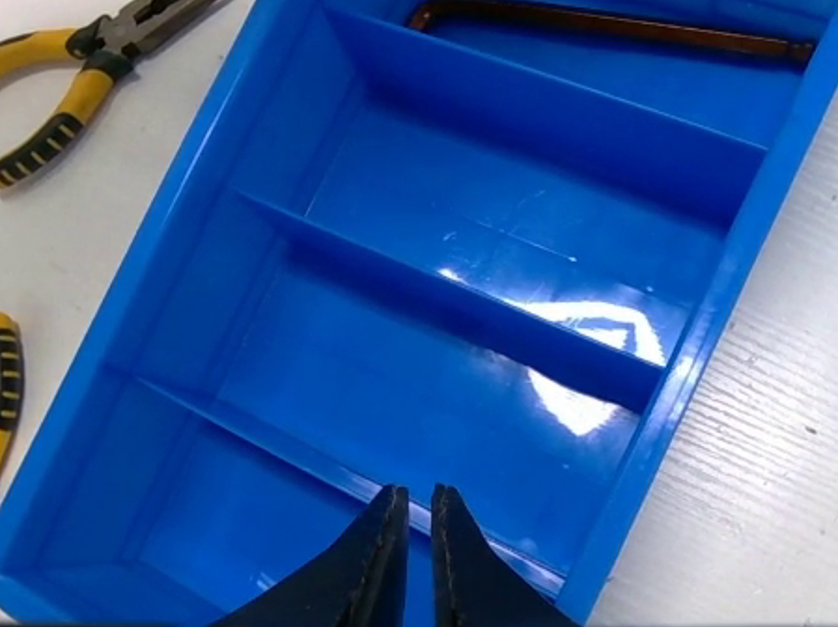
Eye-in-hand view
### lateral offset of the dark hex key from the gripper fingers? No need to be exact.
Right by 3 in

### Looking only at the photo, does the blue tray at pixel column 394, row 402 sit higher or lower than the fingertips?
Higher

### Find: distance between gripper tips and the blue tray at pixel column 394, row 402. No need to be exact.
7 in

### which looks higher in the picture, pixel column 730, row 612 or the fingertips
The fingertips

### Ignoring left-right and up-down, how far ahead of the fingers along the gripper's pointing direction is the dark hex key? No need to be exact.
10 in

